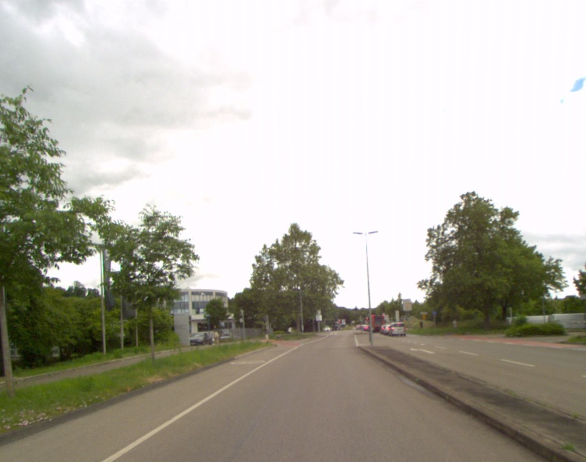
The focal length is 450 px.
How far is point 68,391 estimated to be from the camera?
11.0 metres

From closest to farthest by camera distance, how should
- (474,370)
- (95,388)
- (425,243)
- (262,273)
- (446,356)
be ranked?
(95,388)
(474,370)
(446,356)
(425,243)
(262,273)

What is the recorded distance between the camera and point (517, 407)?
7510 mm

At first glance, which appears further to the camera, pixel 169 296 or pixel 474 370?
pixel 169 296

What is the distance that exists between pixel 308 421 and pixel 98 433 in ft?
11.7

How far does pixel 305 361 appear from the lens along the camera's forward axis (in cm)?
2033

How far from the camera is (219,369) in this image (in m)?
18.7

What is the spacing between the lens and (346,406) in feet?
30.1

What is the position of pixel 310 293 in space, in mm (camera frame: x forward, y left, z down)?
(64791, -2629, 9044)

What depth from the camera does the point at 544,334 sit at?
3729cm

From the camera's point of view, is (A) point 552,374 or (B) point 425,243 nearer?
(A) point 552,374

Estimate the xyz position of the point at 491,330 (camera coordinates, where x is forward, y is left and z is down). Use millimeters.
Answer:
(52858, -24560, 12043)

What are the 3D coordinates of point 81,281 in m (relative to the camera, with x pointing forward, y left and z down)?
(12.22, 5.47, 1.38)

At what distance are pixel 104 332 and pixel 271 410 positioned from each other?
2800 cm

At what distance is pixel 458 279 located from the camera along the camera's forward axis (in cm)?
4956

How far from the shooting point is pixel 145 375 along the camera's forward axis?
14745 millimetres

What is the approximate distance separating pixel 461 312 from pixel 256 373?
65.7 meters

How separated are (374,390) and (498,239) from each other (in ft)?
147

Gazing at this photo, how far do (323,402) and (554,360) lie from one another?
12689 millimetres

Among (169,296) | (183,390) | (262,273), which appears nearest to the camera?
(183,390)

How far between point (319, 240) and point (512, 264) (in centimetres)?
2973

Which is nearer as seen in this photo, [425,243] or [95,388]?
[95,388]

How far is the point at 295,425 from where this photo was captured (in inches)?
289
